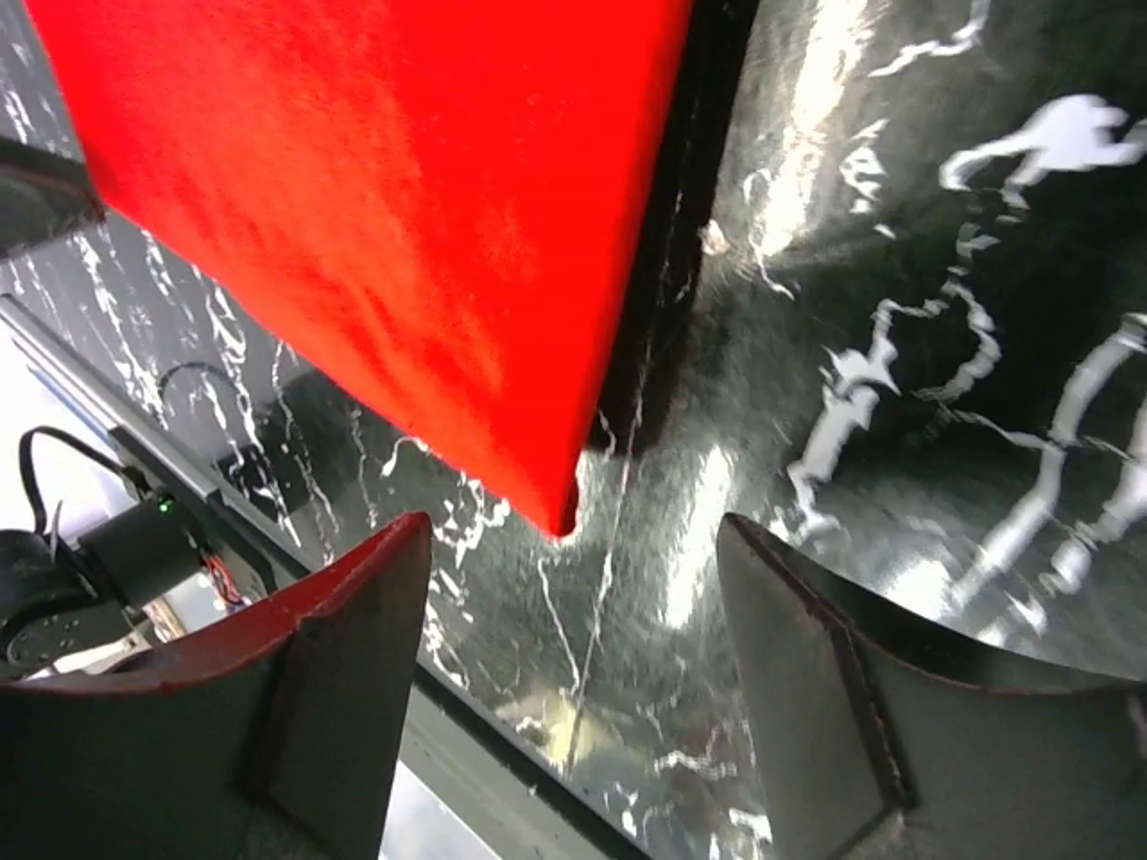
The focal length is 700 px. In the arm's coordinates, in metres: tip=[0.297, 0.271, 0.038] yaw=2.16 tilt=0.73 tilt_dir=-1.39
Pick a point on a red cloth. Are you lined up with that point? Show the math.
Red cloth: at (407, 180)
Going straight down, the gripper lands at: (658, 458)
Gap right in the picture ≈ -0.056 m
Gap up in the picture ≈ 0.060 m
Picture right, in the arm's axes = (cos(yaw), sin(yaw)) = (cos(2.16), sin(2.16)) = (-0.556, 0.831)
Picture up, in the arm's axes = (-sin(yaw), cos(yaw)) = (-0.831, -0.556)
Move = gap right · picture right + gap up · picture up = -0.056 · (-0.556, 0.831) + 0.060 · (-0.831, -0.556) = (-0.019, -0.080) m
Target = tip + move = (0.297, 0.271) + (-0.019, -0.080) = (0.278, 0.191) m
Distance to move = √((-0.019)² + (-0.080)²) = 0.082 m
Lined up (within 0.02 m)? 0.082 ≥ 0.02, so no
